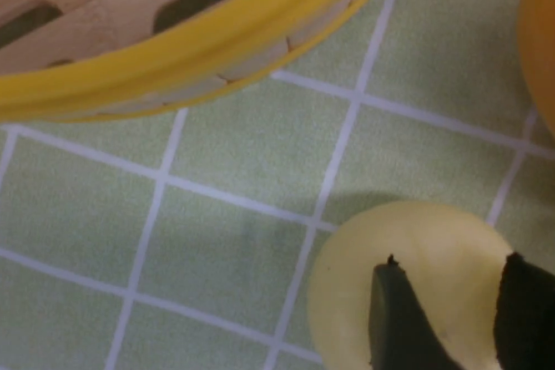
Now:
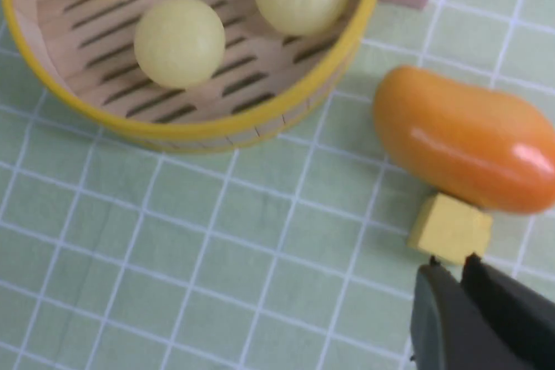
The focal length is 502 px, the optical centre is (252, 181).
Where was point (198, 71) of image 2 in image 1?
out of view
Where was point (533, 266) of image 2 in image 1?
out of view
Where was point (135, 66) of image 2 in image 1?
out of view
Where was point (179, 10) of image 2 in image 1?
out of view
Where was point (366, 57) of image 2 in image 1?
out of view
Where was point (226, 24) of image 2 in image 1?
out of view
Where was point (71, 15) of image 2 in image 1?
out of view
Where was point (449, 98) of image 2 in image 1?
out of view
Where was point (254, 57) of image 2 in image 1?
out of view
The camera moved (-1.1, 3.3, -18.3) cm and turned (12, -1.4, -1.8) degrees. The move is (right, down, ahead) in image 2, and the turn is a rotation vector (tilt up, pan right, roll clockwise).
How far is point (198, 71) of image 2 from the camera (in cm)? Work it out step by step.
Same point in image 1: out of view, so can't triangulate
Depth by eye ≈ 29.3 cm
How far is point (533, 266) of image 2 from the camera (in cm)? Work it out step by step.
Same point in image 1: out of view, so can't triangulate
Depth by eye ≈ 31.2 cm
